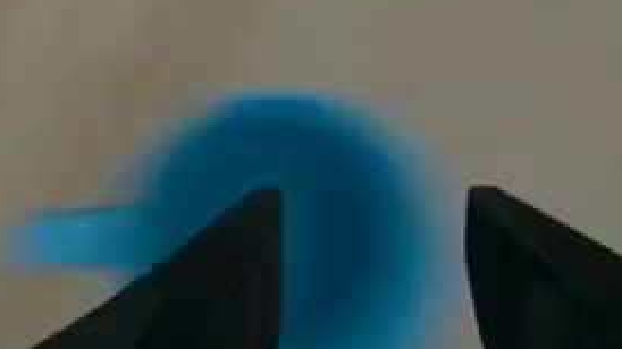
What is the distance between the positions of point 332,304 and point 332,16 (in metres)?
0.26

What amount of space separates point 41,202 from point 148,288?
0.37 metres

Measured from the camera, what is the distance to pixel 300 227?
202 mm

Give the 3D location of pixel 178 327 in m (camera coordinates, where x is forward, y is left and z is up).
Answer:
(0.066, 0.012, -0.013)

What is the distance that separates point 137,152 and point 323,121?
0.24 metres

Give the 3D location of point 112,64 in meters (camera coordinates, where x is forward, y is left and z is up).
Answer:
(0.415, 0.113, 0.063)

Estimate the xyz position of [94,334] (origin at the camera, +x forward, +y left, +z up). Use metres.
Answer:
(0.066, 0.019, -0.014)

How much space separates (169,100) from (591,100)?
0.26 meters

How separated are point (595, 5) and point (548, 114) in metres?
0.08

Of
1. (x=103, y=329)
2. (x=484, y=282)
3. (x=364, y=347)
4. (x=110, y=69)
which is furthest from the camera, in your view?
(x=110, y=69)

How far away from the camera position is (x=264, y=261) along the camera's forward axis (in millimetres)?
86

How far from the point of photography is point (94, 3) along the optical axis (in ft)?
1.35

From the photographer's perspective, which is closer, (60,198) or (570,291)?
(570,291)

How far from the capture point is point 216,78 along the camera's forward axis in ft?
1.39

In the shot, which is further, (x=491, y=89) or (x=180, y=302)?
(x=491, y=89)

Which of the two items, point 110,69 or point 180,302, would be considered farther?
point 110,69

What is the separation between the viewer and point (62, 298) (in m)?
0.42

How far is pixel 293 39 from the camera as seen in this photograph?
42.8 cm

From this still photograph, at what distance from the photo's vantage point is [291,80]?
0.43 meters

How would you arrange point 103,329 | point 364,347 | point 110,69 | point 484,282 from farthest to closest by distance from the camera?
point 110,69 > point 364,347 > point 484,282 > point 103,329

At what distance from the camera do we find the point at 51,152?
0.41 metres

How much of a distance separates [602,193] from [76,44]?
0.33 metres

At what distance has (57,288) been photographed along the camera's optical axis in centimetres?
42.0
